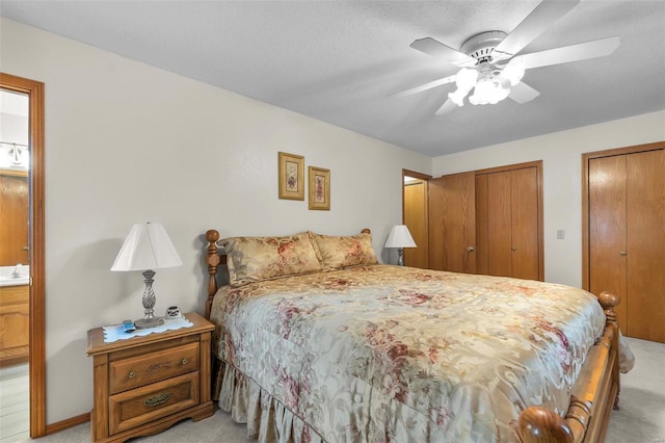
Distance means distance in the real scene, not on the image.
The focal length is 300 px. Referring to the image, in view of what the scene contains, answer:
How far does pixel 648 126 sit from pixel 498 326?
3579 millimetres

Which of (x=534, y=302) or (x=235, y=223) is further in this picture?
(x=235, y=223)

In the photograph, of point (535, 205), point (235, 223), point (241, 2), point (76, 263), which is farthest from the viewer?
point (535, 205)

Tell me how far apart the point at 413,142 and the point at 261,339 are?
343cm

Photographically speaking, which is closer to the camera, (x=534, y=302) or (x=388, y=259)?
(x=534, y=302)

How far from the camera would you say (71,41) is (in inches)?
75.6

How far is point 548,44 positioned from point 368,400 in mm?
2332

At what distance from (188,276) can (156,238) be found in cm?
63

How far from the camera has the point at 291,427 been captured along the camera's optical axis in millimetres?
1494

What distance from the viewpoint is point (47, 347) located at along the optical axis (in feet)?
5.92

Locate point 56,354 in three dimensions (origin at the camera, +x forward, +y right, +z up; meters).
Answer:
(1.83, -1.70, -0.82)

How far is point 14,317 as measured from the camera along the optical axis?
2.79m

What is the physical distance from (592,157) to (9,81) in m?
5.24

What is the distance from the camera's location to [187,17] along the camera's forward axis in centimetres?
170

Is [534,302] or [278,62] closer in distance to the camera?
[534,302]

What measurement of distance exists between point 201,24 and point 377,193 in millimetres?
2797

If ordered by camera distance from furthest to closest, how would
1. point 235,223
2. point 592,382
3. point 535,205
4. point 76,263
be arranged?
point 535,205 > point 235,223 > point 76,263 > point 592,382

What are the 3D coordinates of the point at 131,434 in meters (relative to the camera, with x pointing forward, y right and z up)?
(1.68, -1.14, -1.20)

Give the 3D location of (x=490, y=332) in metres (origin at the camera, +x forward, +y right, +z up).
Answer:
(1.17, 0.62, -0.44)

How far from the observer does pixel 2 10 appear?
5.45 feet

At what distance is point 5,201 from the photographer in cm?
308

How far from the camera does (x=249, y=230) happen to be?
2.75 m

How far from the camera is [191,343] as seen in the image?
6.23ft
